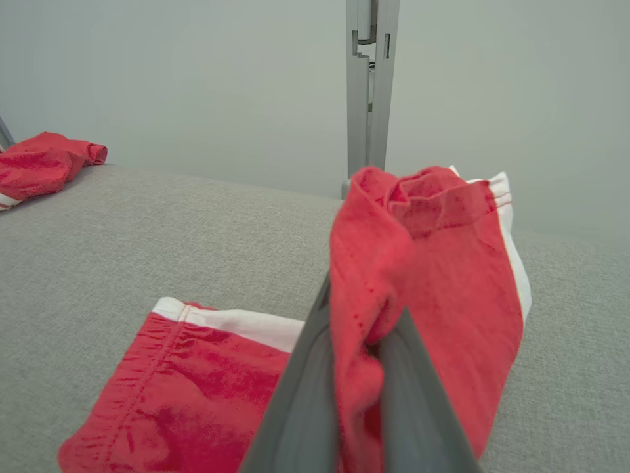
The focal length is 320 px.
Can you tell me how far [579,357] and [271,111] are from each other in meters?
0.602

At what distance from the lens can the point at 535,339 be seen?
209 mm

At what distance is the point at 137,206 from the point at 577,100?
2.012ft

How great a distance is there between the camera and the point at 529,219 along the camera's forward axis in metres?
0.570

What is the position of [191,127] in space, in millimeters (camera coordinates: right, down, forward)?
(-265, -236, 726)

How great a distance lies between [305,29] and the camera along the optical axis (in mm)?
526

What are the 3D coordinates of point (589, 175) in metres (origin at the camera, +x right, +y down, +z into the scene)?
(0.458, -0.102, 0.489)

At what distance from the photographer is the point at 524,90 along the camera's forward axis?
1.503ft

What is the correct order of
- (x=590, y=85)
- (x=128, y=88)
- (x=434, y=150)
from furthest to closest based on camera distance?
1. (x=128, y=88)
2. (x=434, y=150)
3. (x=590, y=85)

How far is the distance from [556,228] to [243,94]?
0.648 m

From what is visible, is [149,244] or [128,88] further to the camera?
[128,88]

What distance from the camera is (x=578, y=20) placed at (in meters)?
0.387

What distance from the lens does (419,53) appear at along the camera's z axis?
0.485m

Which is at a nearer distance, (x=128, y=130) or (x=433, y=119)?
(x=433, y=119)

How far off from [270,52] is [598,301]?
22.97 inches

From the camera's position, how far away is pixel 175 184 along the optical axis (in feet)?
1.397

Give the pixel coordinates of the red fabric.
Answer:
(434, 263)

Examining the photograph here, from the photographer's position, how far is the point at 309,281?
261 millimetres
